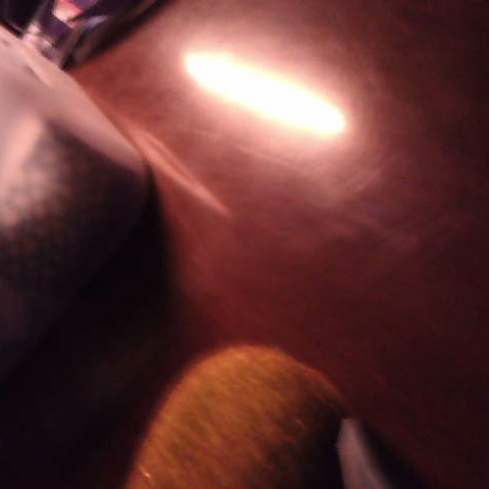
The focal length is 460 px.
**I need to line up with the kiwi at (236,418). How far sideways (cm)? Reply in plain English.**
Just about 1.5 cm right.

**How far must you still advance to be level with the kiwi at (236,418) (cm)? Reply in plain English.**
Still 1.3 cm.

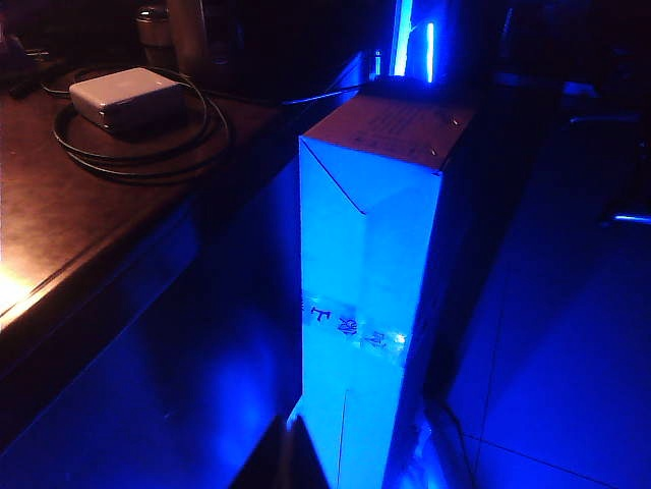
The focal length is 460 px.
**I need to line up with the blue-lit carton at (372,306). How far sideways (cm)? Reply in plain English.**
Just about 4.1 cm right.

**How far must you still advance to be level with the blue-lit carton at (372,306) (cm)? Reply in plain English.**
Still 26.9 cm.

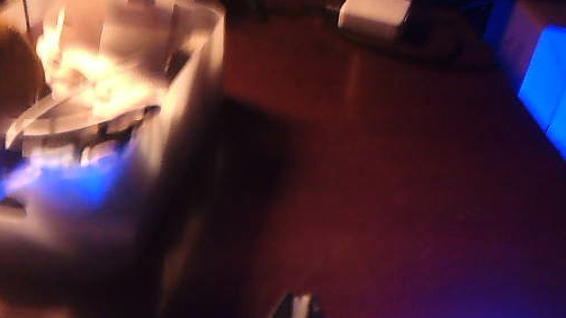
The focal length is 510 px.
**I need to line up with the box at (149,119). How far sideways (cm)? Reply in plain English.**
Just about 10.6 cm left.

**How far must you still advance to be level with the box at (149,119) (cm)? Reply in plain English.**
Still 18.3 cm.

